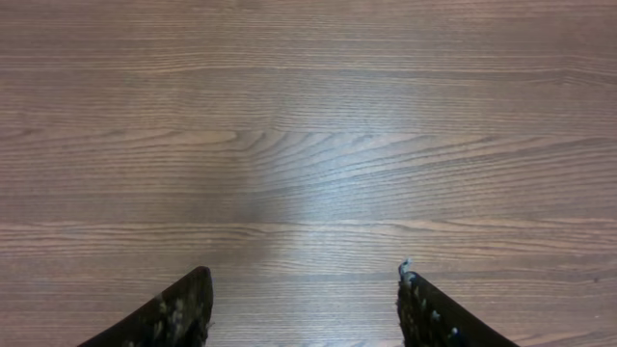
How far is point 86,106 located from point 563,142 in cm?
67.6

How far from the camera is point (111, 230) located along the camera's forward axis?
1.328ft

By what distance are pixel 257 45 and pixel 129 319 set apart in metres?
0.426

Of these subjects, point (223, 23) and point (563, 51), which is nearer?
point (223, 23)

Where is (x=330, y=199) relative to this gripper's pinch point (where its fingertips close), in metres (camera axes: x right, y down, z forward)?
(0.029, 0.000, 0.334)

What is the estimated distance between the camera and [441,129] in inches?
17.59

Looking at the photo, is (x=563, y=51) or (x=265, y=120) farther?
(x=563, y=51)

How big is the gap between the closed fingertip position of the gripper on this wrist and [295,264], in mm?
338

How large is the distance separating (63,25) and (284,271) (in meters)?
0.443

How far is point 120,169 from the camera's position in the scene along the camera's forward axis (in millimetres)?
410

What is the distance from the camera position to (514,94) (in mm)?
458

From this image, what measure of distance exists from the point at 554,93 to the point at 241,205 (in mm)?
488

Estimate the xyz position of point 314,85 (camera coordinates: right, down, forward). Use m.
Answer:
(0.007, -0.124, 0.436)

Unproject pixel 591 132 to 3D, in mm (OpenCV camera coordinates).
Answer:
(422, -62, 464)

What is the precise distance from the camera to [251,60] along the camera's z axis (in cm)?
43.2

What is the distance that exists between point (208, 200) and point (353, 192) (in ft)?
0.640

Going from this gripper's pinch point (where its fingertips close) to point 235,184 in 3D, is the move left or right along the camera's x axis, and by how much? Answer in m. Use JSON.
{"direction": "left", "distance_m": 0.098}

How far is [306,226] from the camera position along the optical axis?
1.393 ft

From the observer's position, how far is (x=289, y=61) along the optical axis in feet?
1.429

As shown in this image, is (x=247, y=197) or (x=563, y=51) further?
(x=563, y=51)

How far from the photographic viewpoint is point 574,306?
1.466 feet

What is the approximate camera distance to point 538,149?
0.456m

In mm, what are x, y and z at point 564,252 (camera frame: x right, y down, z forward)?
(370, 113, 450)

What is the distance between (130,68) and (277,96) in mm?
200

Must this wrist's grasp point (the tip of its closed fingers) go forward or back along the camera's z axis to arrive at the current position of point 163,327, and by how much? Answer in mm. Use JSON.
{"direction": "back", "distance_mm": 30}
